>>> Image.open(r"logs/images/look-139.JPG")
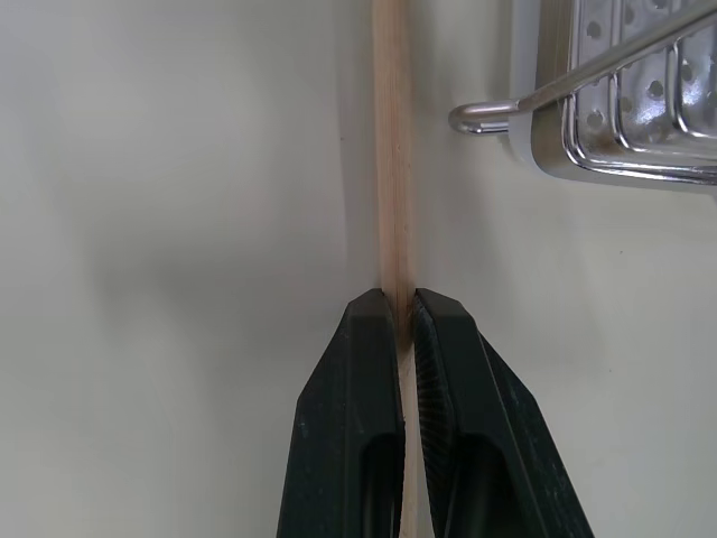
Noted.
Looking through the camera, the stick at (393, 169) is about 0.099 meters away.
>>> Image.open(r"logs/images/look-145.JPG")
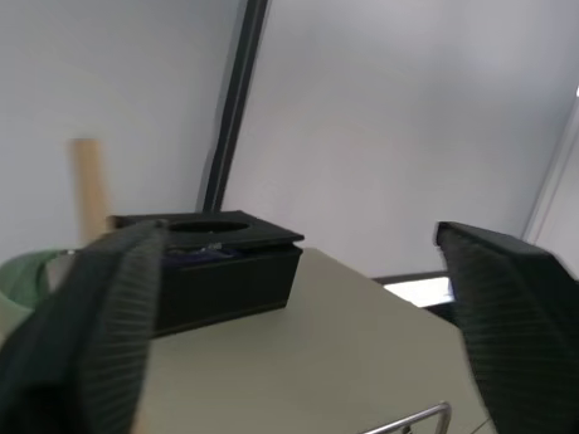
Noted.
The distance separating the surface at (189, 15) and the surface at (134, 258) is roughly 0.812 meters.
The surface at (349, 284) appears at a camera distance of 0.761 meters.
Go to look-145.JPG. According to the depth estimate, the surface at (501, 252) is 0.082 meters from the camera.
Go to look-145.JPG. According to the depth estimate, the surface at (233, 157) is 0.986 meters from the camera.
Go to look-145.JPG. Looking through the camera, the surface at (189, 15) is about 0.803 meters away.
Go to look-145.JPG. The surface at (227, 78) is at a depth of 0.894 meters.
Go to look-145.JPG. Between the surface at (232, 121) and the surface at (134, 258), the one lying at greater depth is the surface at (232, 121).
